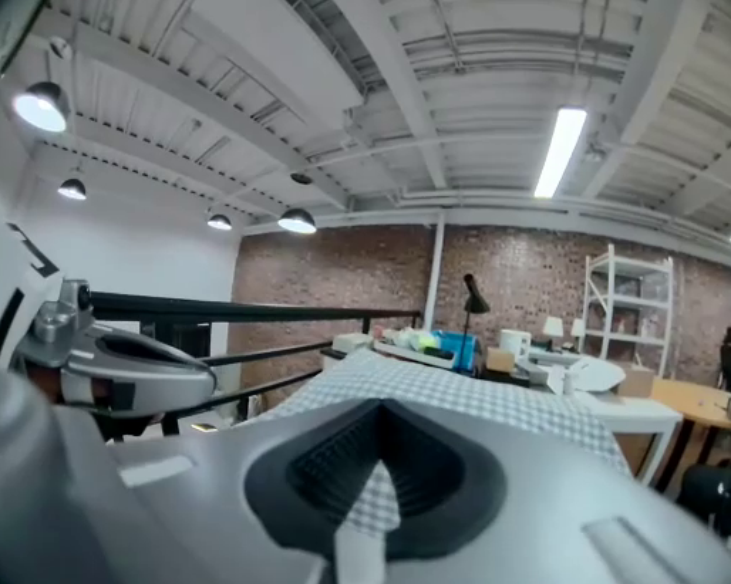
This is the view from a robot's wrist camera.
Q1. So how far away from us is the point at (x=333, y=108) in this picture (meters)? Leave out the unit.
A1. 1.53

Q2. how much farther is the point at (x=259, y=381) compared to the point at (x=526, y=270)
Measure in meters. Leave out the unit.
A2. 2.44

Q3. is the point at (x=519, y=279) nearer to camera compared to the point at (x=256, y=111)
Reply YES or NO.
A3. NO

Q4. For this image, is the camera closer to the point at (x=359, y=191) or not, when compared with the point at (x=522, y=301)? Reply YES or NO.
A4. NO

